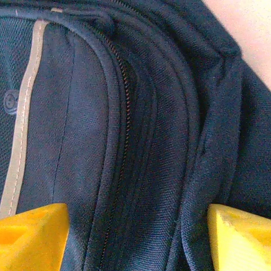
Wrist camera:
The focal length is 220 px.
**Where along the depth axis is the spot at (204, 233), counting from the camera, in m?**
0.088 metres

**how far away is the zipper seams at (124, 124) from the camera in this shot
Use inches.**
3.7 inches

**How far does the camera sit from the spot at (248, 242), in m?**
0.062 metres

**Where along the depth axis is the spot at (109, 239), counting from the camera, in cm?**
9.6 centimetres

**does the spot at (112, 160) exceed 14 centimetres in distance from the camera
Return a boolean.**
false

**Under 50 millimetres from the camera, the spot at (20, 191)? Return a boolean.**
false

